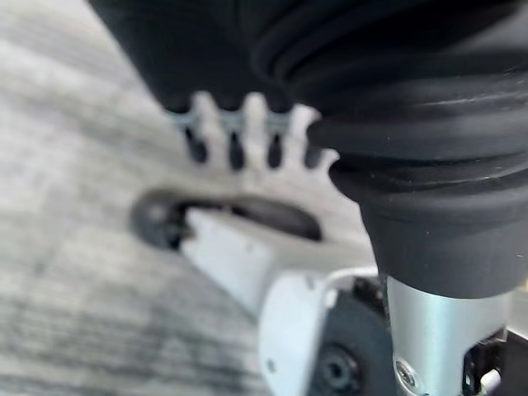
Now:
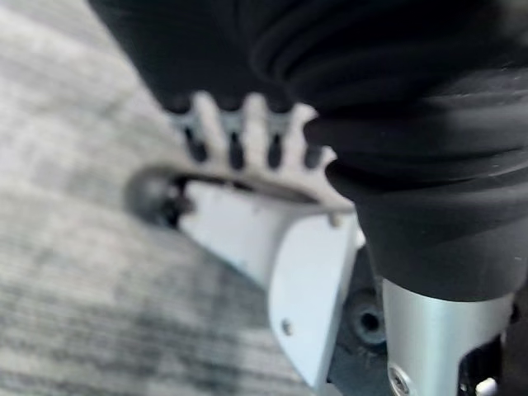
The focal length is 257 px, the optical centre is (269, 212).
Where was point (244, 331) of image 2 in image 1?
[244, 337]
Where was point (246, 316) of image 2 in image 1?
[243, 322]
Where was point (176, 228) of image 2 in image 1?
[178, 251]
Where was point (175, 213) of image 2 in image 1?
[177, 238]
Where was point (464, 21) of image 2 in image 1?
on the gripper
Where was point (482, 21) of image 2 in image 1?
on the gripper
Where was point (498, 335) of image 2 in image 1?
on the gripper
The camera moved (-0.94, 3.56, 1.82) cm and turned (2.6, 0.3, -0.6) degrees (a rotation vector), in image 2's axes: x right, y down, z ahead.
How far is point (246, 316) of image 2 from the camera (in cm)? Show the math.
Match in image 1: (243, 322)
Lens distortion: small
Without the rotation = (243, 322) rotated by (-2.6, -0.3, 0.6) degrees = (240, 336)
Shift in y = 336 − 316 = 20 px
Pixels from centre = 336 − 212 = 124 px
Depth = (focal length × move down − pixels from centre × move ahead) / shift = (257 × 3.56 − 124 × 1.82) / 20 = (914.92 − 225.68) / 20 = 689.24 / 20 = 34.5 cm
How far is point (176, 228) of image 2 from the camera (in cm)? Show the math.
Match in image 1: (178, 251)
Lens distortion: small
Without the rotation = (178, 251) rotated by (-2.6, -0.3, 0.6) degrees = (175, 262)
Shift in y = 262 − 228 = 34 px
Pixels from centre = 262 − 212 = 50 px
Depth = (focal length × move down − pixels from centre × move ahead) / shift = (257 × 3.56 − 50 × 1.82) / 34 = (914.92 − 91) / 34 = 823.92 / 34 = 24.2 cm
